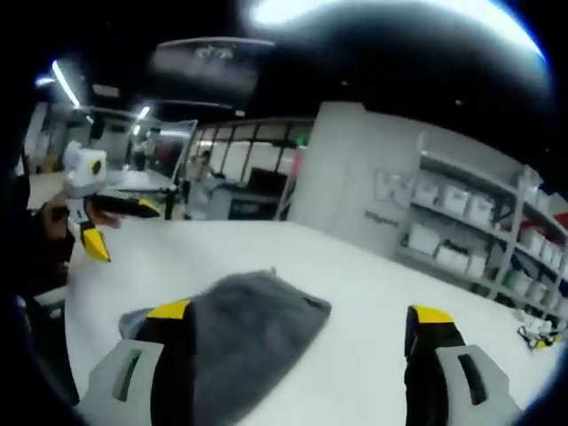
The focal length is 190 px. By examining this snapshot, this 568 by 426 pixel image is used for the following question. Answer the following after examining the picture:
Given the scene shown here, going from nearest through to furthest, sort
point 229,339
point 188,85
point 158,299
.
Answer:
point 229,339
point 158,299
point 188,85

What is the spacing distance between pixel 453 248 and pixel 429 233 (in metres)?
0.633

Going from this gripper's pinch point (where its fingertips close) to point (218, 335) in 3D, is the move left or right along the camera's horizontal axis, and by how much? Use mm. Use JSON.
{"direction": "left", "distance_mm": 111}

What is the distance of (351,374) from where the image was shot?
0.200m

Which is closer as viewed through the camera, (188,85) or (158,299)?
(158,299)

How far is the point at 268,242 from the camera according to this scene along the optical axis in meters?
0.712

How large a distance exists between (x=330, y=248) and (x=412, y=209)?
2.042 meters

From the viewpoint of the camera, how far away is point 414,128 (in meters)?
2.171

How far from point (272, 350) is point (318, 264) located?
1.426 ft

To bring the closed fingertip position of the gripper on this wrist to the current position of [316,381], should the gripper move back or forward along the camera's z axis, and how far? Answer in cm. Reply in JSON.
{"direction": "forward", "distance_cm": 5.4}

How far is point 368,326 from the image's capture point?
0.334 metres

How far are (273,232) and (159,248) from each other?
22.16 inches

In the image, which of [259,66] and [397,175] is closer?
[259,66]

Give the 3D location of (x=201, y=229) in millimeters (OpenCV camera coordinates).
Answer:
(-343, 30, 626)

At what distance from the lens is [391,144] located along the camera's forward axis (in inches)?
93.70

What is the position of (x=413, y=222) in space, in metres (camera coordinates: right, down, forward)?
(1.627, 0.016, 2.265)

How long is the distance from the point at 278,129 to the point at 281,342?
4526mm

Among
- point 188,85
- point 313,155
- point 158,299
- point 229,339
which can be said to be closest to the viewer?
point 229,339

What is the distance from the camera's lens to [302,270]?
0.549 m

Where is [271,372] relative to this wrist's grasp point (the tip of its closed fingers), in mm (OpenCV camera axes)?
(-41, 127, 44)

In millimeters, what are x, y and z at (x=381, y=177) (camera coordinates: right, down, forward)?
(1233, -628, 2490)

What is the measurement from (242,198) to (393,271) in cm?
211.4

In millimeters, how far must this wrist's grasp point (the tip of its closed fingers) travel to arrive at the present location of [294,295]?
250

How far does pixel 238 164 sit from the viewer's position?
15.377ft

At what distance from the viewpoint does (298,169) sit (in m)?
3.169

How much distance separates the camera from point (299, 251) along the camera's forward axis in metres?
0.712

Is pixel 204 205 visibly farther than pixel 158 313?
Yes
